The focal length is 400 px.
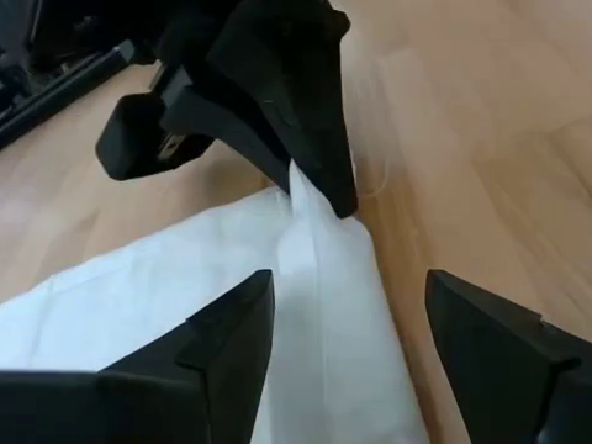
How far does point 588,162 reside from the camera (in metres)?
0.120

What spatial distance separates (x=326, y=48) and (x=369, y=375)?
0.421 ft

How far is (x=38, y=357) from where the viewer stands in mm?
211

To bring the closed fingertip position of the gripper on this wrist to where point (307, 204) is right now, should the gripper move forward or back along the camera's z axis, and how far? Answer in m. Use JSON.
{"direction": "forward", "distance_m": 0.038}

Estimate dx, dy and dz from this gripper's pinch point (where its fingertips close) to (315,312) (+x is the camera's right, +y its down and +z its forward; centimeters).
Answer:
(-0.9, 0.8, 1.7)

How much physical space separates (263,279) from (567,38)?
0.155 metres

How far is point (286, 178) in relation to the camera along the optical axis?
16.7 cm

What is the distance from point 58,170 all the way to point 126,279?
9.61 inches

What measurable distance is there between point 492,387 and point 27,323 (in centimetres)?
25.3

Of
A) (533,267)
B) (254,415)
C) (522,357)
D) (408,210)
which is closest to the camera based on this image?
(522,357)

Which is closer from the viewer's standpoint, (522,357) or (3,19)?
(522,357)

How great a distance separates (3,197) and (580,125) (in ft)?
1.694

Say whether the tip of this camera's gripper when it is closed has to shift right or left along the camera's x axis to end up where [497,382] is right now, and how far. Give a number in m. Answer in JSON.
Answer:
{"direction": "right", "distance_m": 0.022}

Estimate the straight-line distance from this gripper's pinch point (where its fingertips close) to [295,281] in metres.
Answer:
0.030

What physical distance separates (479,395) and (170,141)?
192mm

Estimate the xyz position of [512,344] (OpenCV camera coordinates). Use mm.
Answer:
(38, 21, 67)

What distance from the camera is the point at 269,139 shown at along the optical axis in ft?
0.551

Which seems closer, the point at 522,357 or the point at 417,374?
the point at 522,357

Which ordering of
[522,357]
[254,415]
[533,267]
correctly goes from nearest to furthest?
[522,357] → [254,415] → [533,267]

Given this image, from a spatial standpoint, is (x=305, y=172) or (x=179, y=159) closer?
(x=305, y=172)

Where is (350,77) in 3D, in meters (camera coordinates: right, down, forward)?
(0.031, -0.081, 0.224)

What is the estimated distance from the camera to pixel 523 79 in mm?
153

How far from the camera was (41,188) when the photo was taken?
0.392 m

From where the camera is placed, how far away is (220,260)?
0.609ft

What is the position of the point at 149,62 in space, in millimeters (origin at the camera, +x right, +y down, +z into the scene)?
(-63, -69, 176)

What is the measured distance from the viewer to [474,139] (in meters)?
0.149

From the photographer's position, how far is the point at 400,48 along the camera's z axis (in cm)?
21.3
